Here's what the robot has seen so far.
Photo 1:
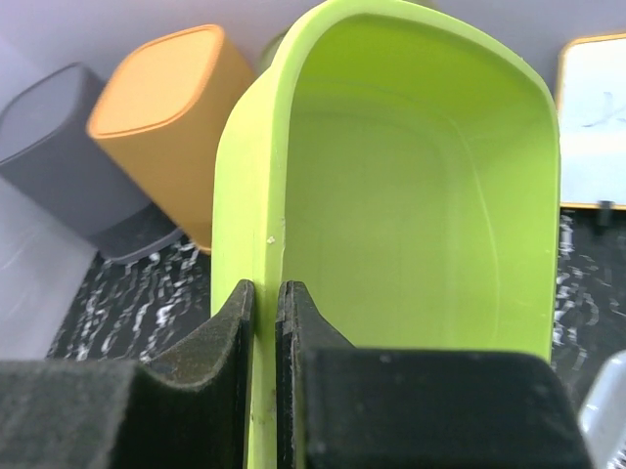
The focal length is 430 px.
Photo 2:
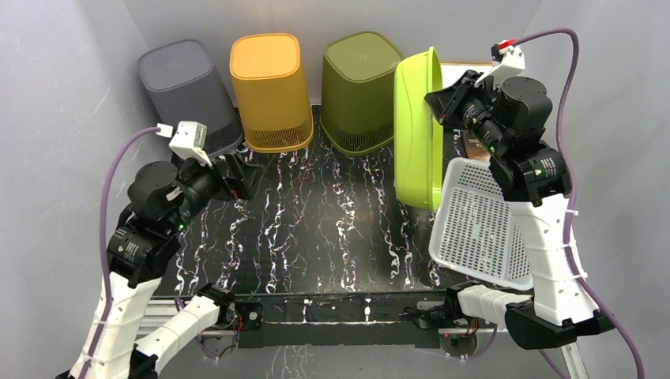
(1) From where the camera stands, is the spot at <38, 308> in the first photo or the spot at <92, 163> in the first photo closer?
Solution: The spot at <92, 163> in the first photo.
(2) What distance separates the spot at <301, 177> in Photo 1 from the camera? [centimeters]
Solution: 22.3 cm.
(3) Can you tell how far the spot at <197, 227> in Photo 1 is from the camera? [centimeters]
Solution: 68.7 cm.
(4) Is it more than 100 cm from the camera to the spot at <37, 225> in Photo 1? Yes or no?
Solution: No.
